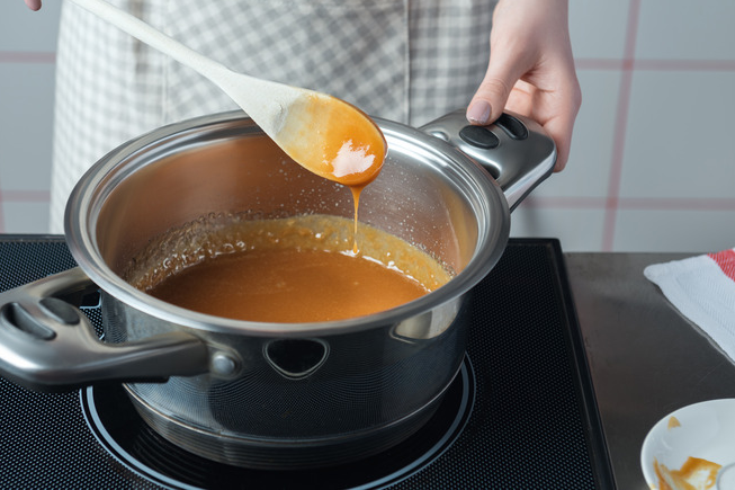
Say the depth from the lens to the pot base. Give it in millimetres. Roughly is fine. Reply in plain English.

About 653 millimeters from the camera.

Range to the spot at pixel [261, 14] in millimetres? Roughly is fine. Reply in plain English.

Somewhere near 967 millimeters.

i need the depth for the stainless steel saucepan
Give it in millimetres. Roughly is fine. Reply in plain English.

About 607 millimeters.

